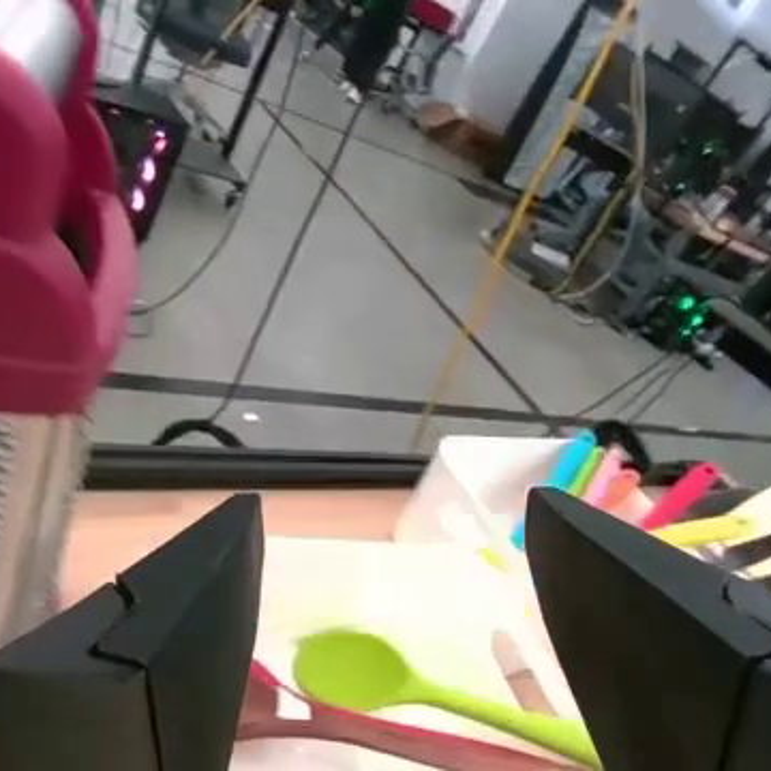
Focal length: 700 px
Based on this wrist cam shot, is the green spoon near column 425, row 684 left of where the TCP is now?
no

How far must I push the gripper forward so the fingertips line up with the green spoon near column 425, row 684?
Looks like 0.174 metres.

wrist camera vertical offset from the gripper axis to the green spoon near column 425, row 684
0.196 metres down relative to the gripper axis.

